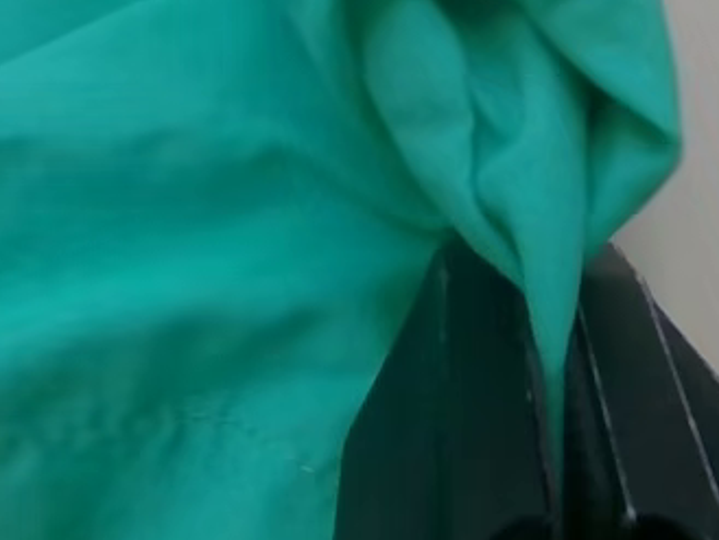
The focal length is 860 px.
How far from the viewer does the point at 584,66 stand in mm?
68

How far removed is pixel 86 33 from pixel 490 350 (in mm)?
63

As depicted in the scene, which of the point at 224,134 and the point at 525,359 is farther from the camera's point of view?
the point at 224,134

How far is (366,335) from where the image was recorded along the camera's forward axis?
0.293ft

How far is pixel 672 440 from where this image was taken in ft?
0.207

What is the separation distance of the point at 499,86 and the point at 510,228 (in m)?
0.012

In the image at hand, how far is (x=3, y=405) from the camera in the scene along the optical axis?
0.085 meters

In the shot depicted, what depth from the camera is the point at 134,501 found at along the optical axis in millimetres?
89

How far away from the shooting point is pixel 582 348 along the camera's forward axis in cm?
6.7

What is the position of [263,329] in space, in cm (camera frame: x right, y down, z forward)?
(-1.0, 0.6, 9.1)

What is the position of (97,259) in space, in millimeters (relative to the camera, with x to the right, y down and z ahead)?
(-27, -1, 92)

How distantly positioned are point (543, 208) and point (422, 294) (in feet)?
0.040

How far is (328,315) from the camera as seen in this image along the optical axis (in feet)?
0.297

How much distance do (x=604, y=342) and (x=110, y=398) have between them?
0.049 m

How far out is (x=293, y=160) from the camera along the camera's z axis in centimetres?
9.2

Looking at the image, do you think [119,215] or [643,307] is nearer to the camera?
[643,307]

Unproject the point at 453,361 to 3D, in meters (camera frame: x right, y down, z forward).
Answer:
(0.007, 0.007, 0.067)

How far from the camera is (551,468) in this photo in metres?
0.064

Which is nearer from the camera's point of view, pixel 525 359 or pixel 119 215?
pixel 525 359
